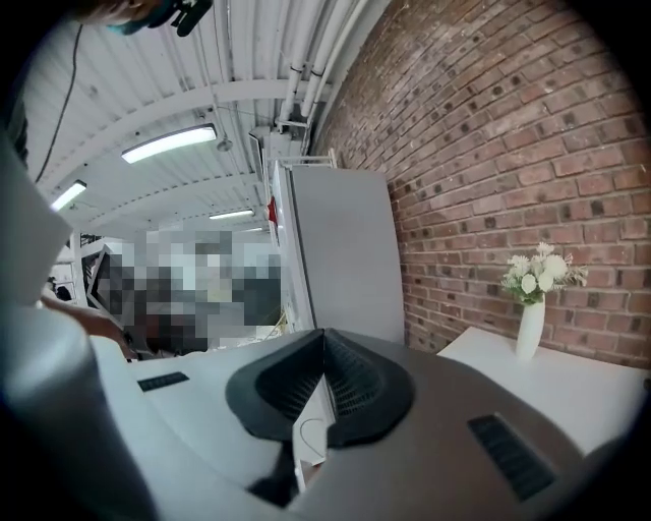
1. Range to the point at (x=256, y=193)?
Roughly 156.5 in
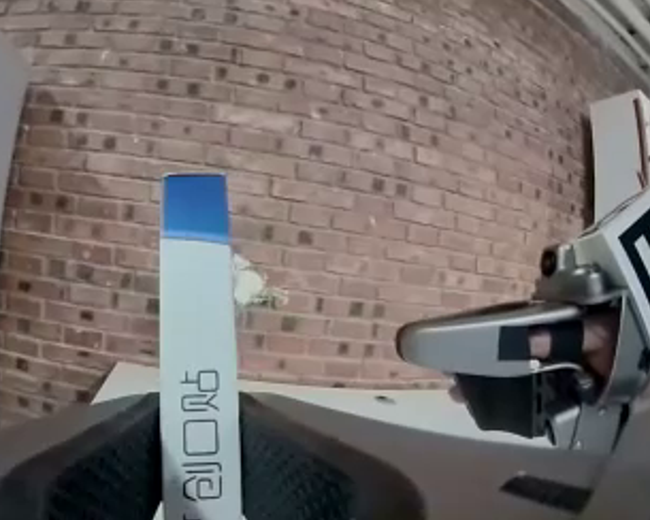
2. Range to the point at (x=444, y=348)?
Roughly 8.0 in
